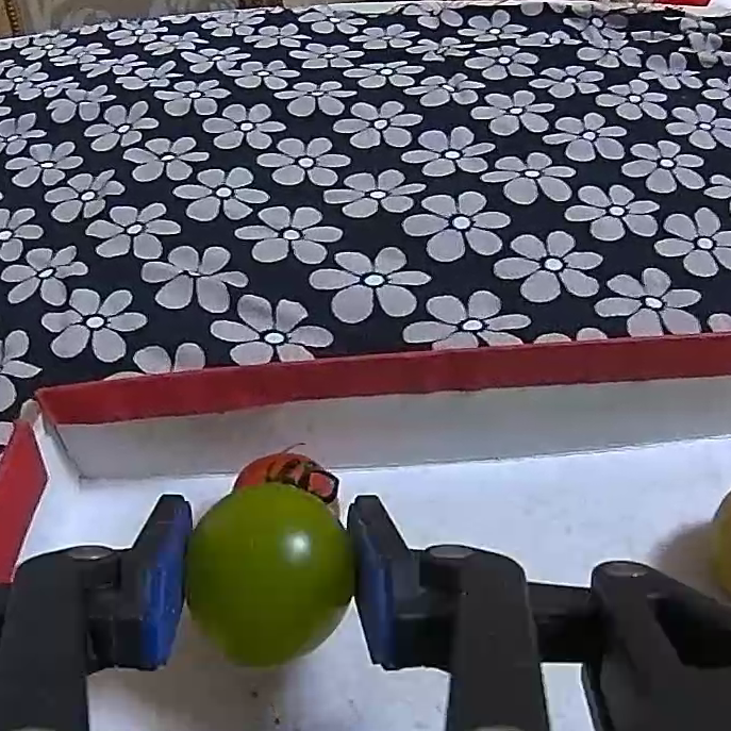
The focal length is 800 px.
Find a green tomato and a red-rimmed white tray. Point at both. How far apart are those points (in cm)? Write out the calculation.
Green tomato: at (267, 554), depth ≈ 13.1 cm
Red-rimmed white tray: at (563, 459), depth ≈ 19.3 cm
Offset in the image plane ≈ 7.6 cm
Depth offset = 19.3 − 13.1 = 6.2 cm
Total distance = √(offset in the image plane² + depth offset²) = √(7.6² + 6.2²) = 9.8 cm
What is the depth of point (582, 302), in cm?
24.6
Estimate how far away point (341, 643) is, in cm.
16.8
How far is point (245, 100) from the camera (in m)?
0.374
